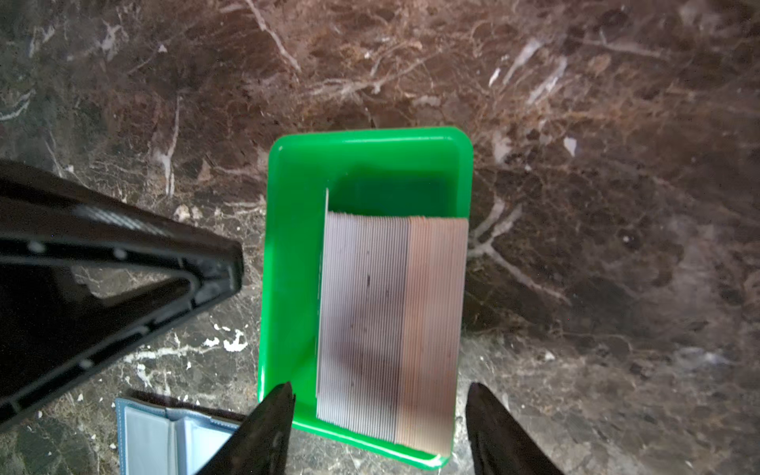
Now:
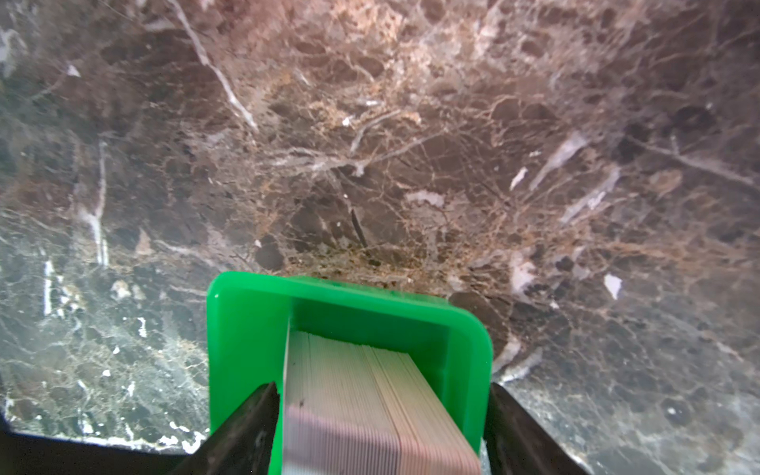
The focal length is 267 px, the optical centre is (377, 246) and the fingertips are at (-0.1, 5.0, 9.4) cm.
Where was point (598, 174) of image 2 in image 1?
[551, 66]
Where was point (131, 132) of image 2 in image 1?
[202, 86]
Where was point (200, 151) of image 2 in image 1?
[256, 93]
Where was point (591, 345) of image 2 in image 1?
[559, 195]
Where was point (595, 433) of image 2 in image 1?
[569, 268]
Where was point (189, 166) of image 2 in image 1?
[246, 105]
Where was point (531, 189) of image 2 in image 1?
[504, 83]
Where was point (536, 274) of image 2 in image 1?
[512, 145]
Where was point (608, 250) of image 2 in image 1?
[564, 119]
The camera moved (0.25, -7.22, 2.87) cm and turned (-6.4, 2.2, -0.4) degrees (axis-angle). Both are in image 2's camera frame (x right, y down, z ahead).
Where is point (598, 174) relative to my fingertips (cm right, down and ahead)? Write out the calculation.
Match in image 1: (551, 66)
Lens distortion: small
Corrected for the turn = (551, 66) rotated by (6.4, -2.2, 0.4) degrees = (552, 26)
Parallax in y = 26 - 174 = -148 px
Pixels from centre = 26 - 246 = -220 px
Depth = (focal length * move down - pixels from centre * move ahead) / parallax = (267 * (-7.22) - (-220) * 2.87) / (-148) = (-1927.74 - (-631.4)) / (-148) = -1296.34 / (-148) = 8.8 cm
Right of the camera ≈ 7.3 cm
Down from the camera ≈ -2.2 cm
From the fingertips = (right, down, depth) - fingertips = (7.3, -2.2, 8.8) - (-0.1, 5.0, 9.4) = (7.4, -7.2, -0.6) cm
Between the fingers? no
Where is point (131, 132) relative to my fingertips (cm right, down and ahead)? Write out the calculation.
Match in image 1: (202, 86)
Lens distortion: small
Corrected for the turn = (202, 86) rotated by (6.4, -2.2, 0.4) degrees = (173, 36)
Parallax in y = 36 - 132 = -96 px
Pixels from centre = 36 - 246 = -210 px
Depth = (focal length * move down - pixels from centre * move ahead) / parallax = (267 * (-7.22) - (-210) * 2.87) / (-96) = (-1927.74 - (-602.7)) / (-96) = -1325.04 / (-96) = 13.8 cm
Right of the camera ≈ -12.8 cm
Down from the camera ≈ -5.6 cm
From the fingertips = (right, down, depth) - fingertips = (-12.8, -5.6, 13.8) - (-0.1, 5.0, 9.4) = (-12.7, -10.6, 4.4) cm
Between the fingers? no
